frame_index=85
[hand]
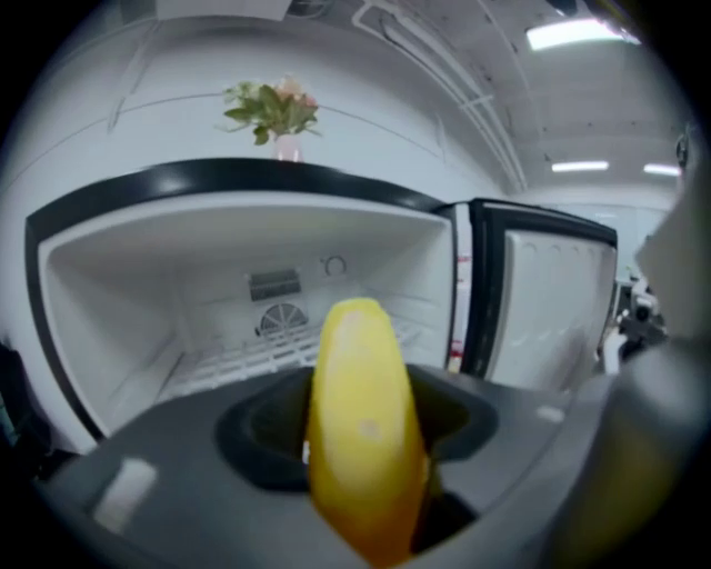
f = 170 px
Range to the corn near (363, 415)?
0.067 metres

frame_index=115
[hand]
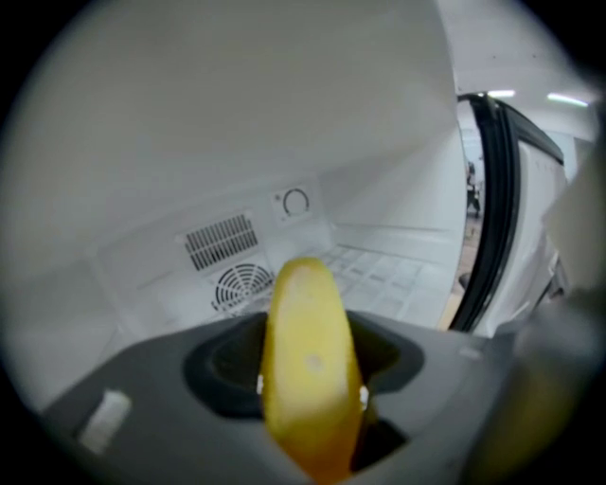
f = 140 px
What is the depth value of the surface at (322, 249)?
0.255 metres

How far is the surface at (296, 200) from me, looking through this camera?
0.213 metres

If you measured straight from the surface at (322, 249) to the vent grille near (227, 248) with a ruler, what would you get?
0.156 metres

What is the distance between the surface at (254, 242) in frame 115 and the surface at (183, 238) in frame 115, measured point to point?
0.085 metres

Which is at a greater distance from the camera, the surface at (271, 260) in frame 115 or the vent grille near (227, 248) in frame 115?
The surface at (271, 260) in frame 115

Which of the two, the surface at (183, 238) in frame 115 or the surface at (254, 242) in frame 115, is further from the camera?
The surface at (254, 242) in frame 115

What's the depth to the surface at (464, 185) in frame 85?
1.706 metres

